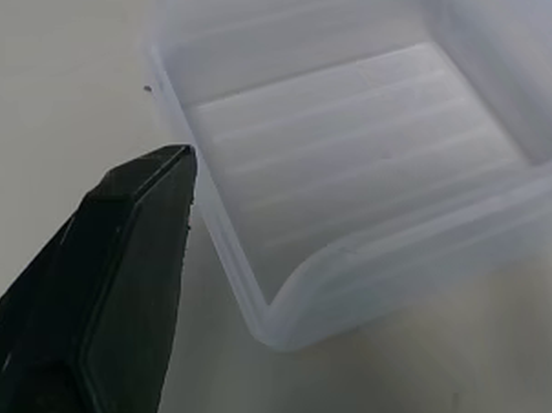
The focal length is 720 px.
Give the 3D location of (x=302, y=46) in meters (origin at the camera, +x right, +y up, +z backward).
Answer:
(0.008, 0.049, -0.218)

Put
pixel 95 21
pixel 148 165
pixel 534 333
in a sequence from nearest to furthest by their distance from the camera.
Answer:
pixel 148 165, pixel 534 333, pixel 95 21

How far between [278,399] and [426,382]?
34 millimetres

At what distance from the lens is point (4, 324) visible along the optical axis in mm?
87

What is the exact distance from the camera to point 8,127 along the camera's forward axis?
8.22 inches

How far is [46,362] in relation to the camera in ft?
0.266

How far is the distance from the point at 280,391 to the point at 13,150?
0.326 feet

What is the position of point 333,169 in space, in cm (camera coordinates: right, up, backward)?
(1.6, 1.1, -20.2)

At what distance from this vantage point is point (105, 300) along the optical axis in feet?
0.295

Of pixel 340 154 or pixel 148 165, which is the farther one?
pixel 340 154

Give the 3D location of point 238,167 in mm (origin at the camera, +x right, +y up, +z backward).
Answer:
(-10, 11, -202)

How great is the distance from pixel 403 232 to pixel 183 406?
62 millimetres

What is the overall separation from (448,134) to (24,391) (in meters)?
0.156

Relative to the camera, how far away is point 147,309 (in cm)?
10.4

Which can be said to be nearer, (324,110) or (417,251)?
(417,251)

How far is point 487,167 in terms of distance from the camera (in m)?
0.201

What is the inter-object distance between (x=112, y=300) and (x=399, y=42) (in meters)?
0.162

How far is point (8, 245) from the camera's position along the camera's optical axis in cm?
18.5

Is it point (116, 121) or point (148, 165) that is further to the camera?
point (116, 121)

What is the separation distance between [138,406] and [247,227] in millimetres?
95

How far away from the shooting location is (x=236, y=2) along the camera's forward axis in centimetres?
20.3

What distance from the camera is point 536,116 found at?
20.2 centimetres

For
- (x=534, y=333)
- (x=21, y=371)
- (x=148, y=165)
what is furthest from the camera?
(x=534, y=333)
